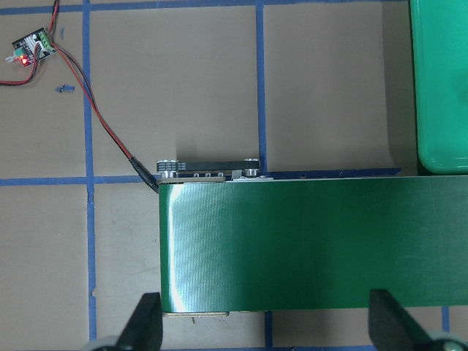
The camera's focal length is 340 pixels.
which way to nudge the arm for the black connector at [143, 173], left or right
left
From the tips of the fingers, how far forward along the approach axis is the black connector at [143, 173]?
approximately 30.3 cm
